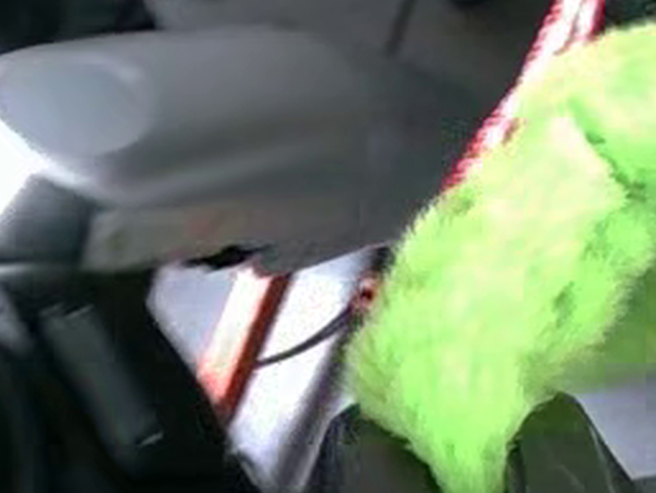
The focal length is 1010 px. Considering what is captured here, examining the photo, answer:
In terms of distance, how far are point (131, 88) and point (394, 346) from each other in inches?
10.93

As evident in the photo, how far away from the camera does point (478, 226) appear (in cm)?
8.0

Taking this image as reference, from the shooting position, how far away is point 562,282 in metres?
0.078

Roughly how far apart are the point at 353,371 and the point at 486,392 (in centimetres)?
1.2

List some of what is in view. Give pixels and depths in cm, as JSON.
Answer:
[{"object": "green pom-pom charm", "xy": [616, 259], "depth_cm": 8.0}]

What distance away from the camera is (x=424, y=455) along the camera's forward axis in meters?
0.076

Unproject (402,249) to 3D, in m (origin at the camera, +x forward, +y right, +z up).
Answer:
(0.086, 0.006, 0.000)

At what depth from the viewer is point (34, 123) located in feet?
1.040

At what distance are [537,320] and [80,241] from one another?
0.870 feet

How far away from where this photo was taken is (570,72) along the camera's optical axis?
86 mm

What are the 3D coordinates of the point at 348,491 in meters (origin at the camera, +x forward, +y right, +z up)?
(0.072, 0.002, -0.018)

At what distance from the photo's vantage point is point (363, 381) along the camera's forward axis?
82 mm

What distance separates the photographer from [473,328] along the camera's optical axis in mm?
78

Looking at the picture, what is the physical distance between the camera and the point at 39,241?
12.55 inches

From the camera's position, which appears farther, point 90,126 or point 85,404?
point 90,126
